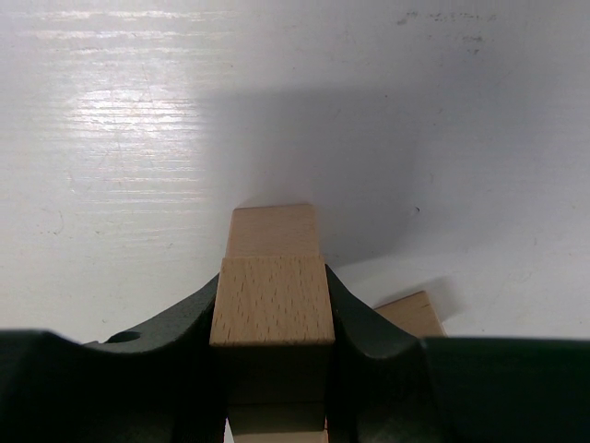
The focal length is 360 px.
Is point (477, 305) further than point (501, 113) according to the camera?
Yes

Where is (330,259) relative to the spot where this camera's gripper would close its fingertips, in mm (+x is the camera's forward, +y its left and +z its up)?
(0, -21, 3)

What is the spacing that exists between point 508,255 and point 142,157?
14.9 cm

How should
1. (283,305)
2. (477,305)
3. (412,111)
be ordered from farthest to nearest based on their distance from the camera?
(477,305)
(412,111)
(283,305)

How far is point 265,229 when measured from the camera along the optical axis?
0.12 metres

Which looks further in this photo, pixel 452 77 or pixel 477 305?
pixel 477 305

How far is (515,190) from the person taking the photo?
5.15 inches

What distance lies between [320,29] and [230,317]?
0.256 ft

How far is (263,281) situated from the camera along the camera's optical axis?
0.319 feet

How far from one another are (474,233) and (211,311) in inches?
4.22

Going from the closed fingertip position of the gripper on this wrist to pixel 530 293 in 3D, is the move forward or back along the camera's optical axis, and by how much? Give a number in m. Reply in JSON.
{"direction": "forward", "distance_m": 0.018}

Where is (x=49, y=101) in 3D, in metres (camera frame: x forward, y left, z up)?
(0.105, 0.072, 0.036)

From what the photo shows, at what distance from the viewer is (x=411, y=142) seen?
0.12 m

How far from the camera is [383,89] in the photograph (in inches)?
4.18

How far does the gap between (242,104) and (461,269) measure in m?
0.11

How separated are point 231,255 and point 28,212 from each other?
0.08 metres

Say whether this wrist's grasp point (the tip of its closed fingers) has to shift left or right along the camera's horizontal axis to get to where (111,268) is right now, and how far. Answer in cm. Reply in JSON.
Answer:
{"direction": "left", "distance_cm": 6.9}

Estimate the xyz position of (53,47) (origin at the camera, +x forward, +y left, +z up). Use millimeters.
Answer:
(96, 65, 47)

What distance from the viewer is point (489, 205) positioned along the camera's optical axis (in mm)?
135

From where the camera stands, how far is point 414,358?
0.106 ft

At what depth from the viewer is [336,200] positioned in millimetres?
131

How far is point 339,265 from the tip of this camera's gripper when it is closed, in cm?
2.5

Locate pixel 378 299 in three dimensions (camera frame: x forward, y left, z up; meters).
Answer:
(0.166, -0.039, -0.035)

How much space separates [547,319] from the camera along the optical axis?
7.14 inches

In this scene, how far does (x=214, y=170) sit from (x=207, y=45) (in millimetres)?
39

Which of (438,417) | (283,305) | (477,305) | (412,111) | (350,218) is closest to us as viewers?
(438,417)

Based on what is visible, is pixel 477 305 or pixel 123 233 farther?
pixel 477 305
